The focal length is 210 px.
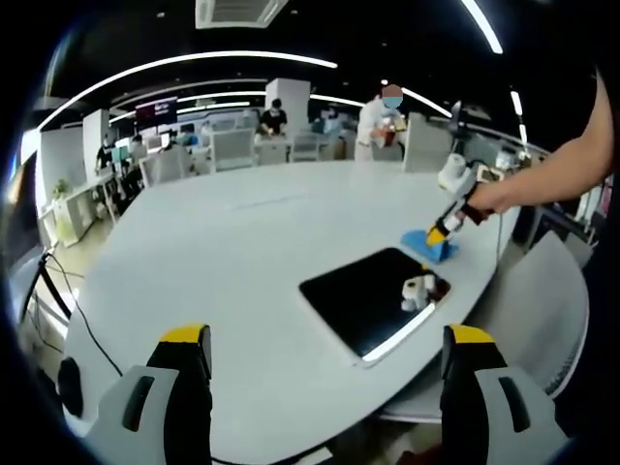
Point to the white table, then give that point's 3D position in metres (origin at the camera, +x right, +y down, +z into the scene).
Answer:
(223, 252), at (-0.196, 0.032, 0.381)

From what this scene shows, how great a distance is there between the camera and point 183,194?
709 millimetres

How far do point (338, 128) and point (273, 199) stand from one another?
355.1cm

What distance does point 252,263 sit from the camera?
36.1 centimetres

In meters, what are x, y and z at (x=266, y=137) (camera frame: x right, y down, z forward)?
(-0.893, -1.640, 3.053)

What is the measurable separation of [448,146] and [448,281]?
1.576 m

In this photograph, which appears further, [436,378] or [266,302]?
[266,302]

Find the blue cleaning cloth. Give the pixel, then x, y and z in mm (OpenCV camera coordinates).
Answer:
(418, 240), at (217, 10, 425)

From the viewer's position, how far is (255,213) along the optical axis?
55.0cm

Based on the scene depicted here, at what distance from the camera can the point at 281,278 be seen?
32.9 centimetres

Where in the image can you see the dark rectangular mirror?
[373,295]

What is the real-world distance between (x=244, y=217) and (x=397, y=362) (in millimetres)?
486

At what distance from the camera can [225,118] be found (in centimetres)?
370.2

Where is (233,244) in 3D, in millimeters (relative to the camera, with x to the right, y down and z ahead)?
(-183, 18, 409)

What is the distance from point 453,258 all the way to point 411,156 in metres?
1.026

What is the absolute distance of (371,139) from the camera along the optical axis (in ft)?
5.315

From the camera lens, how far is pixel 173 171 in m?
1.625

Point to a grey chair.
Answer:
[542, 310]

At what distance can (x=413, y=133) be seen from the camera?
1111mm

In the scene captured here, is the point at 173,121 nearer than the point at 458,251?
No

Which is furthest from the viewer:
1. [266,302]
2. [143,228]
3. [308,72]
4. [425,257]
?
[308,72]
